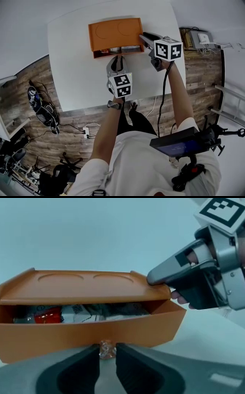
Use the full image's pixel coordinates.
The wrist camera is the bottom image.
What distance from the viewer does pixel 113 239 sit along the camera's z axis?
0.399m

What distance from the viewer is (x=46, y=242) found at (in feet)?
0.973

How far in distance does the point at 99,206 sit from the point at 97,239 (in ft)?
0.404

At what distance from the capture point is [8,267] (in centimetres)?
25.8

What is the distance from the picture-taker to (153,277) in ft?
0.577

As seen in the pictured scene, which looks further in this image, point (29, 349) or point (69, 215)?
point (69, 215)

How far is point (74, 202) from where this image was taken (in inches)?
11.25

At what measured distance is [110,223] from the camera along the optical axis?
371mm

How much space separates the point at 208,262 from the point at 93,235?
36.8 centimetres

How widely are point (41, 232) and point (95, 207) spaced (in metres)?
0.211

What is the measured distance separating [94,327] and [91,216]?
15.69 inches

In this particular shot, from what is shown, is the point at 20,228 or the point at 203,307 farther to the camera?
the point at 20,228

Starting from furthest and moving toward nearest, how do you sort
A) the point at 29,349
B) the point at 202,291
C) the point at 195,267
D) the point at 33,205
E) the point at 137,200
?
the point at 137,200
the point at 33,205
the point at 202,291
the point at 195,267
the point at 29,349

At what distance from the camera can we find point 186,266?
0.138 metres

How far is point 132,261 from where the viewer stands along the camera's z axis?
47.3 cm

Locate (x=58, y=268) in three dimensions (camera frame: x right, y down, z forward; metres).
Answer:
(-0.229, -0.099, 0.348)

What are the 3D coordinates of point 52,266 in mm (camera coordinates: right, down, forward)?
(-247, -106, 336)

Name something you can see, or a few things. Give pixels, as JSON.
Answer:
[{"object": "small clear knob", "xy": [107, 350]}]
